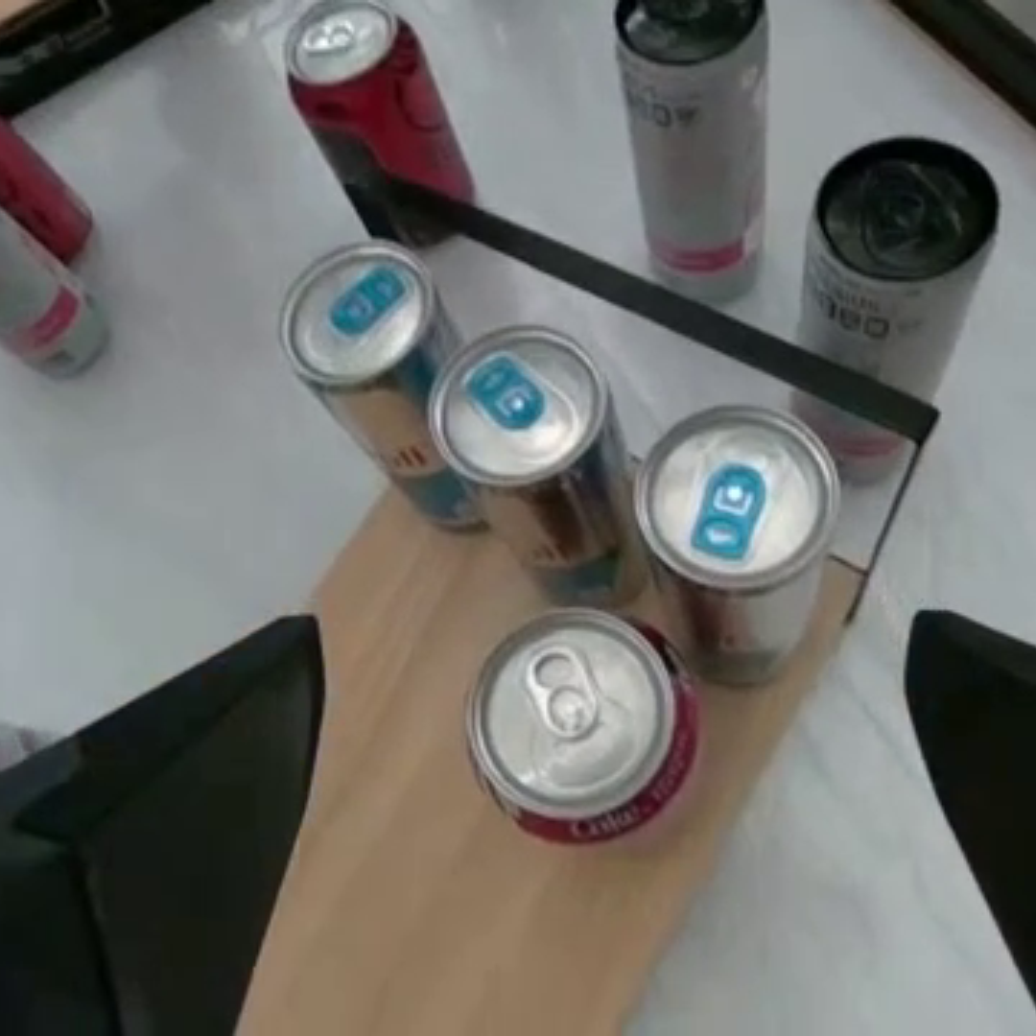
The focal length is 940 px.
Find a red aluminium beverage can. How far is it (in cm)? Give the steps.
Pixel: (582, 718)
Edges: (582, 611), (582, 844)
Size in the image = 844 - 611 = 233 px
True size ~ 6.0 cm
Distance from the camera = focal length * true size / size in the image = 940 * 6.0 / 233 = 24.2 cm
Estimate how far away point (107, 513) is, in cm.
50.5
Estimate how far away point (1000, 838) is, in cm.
9.2
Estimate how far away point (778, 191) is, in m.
0.489
